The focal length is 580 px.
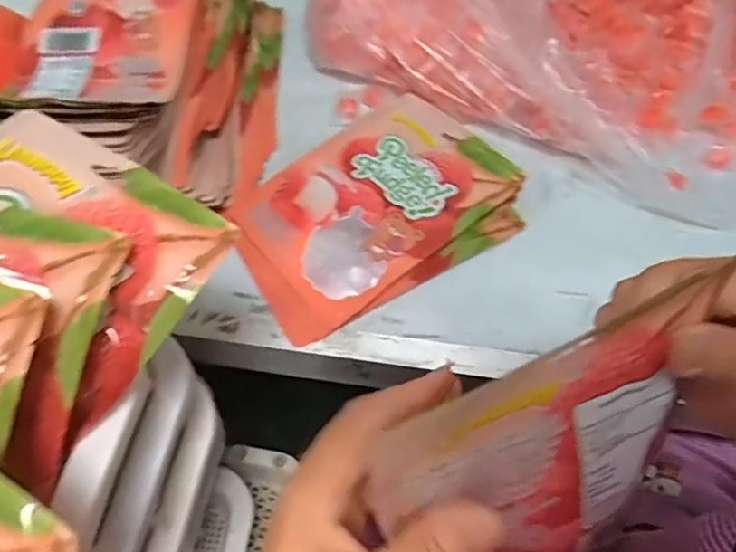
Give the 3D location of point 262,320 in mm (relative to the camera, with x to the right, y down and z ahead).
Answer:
(-87, 37, 485)

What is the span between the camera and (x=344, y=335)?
1.563ft

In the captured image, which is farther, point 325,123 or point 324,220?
point 325,123

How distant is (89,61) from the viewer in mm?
519

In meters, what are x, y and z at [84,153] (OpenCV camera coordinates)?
(-0.155, -0.067, 0.320)

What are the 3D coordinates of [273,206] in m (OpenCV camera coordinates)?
(-0.084, -0.062, 0.521)

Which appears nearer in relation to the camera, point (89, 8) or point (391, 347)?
point (391, 347)

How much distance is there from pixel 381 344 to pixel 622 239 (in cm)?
25.2

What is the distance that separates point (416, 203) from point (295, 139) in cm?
20.6

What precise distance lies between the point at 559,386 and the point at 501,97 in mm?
417

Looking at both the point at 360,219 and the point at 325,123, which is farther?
the point at 325,123

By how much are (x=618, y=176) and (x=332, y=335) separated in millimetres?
308

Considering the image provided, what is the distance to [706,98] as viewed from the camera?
23.14 inches

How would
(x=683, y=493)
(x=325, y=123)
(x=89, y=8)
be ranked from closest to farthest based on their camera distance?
(x=683, y=493) → (x=89, y=8) → (x=325, y=123)

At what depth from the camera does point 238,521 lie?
0.562 metres

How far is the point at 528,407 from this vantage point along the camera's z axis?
214mm

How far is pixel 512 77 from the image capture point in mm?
551

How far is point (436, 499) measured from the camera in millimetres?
217

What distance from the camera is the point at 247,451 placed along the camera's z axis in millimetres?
607

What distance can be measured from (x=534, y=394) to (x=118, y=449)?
20.8 centimetres

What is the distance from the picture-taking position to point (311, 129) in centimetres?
64.3

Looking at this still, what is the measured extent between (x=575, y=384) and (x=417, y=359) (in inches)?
9.95

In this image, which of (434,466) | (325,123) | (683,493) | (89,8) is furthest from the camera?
(325,123)
